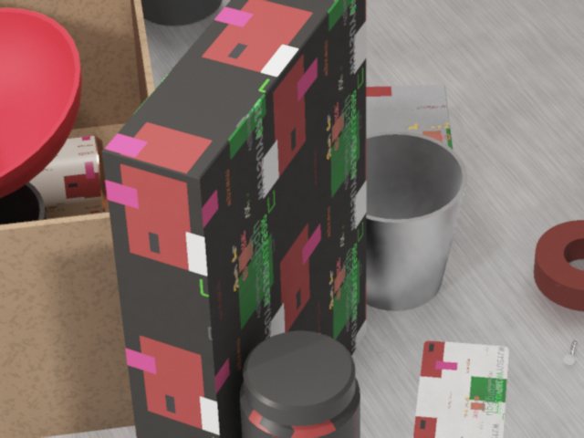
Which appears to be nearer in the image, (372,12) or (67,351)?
(67,351)

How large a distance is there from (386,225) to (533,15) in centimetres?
37.4

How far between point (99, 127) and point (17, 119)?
0.200 m

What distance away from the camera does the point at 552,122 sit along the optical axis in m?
1.346

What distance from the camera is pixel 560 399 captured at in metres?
1.140

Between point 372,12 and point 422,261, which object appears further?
point 372,12

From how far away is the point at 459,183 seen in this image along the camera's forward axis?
1.174 metres

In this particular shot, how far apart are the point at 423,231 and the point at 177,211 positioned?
290 millimetres

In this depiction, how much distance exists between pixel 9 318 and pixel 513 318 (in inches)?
13.14

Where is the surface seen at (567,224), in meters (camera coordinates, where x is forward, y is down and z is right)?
(1.233, 0.004, 0.184)

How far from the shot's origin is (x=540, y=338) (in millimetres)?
1181

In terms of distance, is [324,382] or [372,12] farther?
[372,12]

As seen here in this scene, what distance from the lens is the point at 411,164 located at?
3.967ft

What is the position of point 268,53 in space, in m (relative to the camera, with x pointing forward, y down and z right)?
(0.942, -0.084, -0.012)

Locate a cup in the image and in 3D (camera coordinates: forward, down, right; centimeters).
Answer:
(408, 192), at (122.1, -1.7, 7.7)

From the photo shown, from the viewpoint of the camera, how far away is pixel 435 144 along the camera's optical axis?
1.192m

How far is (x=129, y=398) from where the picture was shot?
111.7 cm

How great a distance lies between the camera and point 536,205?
4.191 feet
